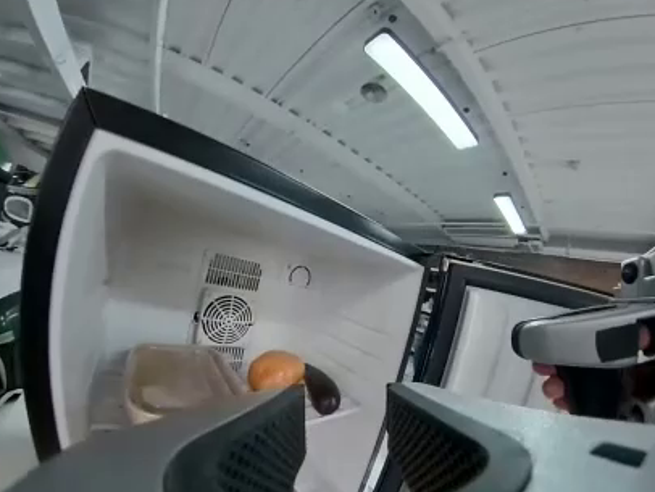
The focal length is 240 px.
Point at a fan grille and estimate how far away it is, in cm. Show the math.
Pixel: (228, 320)
Edge pixels: (200, 320), (252, 320)
Size in the image = 252 - 200 = 52 px
Real size ≈ 8.2 cm
Distance from the camera = focal length · real size / size in the image = 240 · 8.2 / 52 = 37.8 cm
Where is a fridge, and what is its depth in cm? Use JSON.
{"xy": [160, 228], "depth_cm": 28.2}
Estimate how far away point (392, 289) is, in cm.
36.7
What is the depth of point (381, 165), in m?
3.257
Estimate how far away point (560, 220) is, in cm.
293.0
